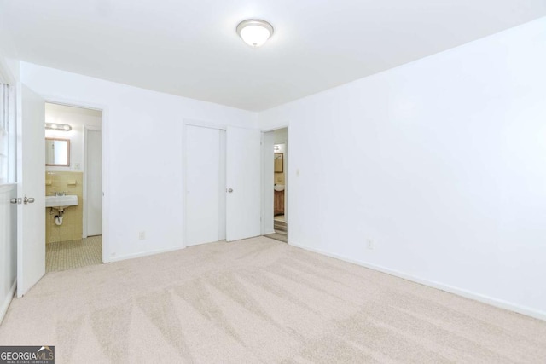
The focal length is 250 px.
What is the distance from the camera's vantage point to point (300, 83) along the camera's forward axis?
324cm

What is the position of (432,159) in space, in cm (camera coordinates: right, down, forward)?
(162, -22, 253)

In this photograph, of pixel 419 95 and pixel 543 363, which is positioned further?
pixel 419 95

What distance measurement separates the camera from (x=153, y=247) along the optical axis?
11.6 ft

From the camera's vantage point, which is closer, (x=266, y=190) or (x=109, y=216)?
(x=109, y=216)

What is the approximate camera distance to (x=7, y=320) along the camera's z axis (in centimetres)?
189

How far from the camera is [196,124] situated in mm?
3975

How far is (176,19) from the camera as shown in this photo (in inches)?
76.3

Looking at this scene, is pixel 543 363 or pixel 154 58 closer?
pixel 543 363

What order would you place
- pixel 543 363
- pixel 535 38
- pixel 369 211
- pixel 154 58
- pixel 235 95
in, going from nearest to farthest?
pixel 543 363 < pixel 535 38 < pixel 154 58 < pixel 369 211 < pixel 235 95

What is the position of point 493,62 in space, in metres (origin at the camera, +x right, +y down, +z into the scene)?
(1.91, -1.04, 2.17)

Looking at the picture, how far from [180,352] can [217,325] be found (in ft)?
1.09

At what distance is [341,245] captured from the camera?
11.0 ft

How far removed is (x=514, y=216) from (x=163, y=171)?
3.94 m

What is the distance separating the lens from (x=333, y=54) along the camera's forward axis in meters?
2.51

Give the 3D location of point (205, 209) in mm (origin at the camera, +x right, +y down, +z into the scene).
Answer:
(-1135, 457, 4180)

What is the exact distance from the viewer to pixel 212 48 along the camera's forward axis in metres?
2.36

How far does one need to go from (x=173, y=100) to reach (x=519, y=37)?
387 cm

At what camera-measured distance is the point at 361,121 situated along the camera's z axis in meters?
3.12

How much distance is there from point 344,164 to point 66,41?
3183 millimetres

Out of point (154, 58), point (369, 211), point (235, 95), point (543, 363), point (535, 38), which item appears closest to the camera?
point (543, 363)

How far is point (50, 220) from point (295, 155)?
423cm

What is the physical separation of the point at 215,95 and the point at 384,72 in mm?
2295
